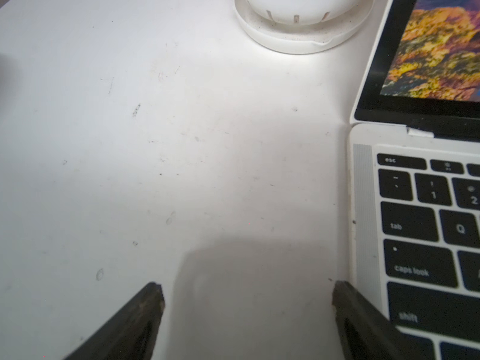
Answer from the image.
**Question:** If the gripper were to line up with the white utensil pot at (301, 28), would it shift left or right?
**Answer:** Right.

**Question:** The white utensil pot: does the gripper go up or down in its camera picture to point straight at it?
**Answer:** Up.

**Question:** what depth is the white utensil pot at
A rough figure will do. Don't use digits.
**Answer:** Fifteen centimetres.

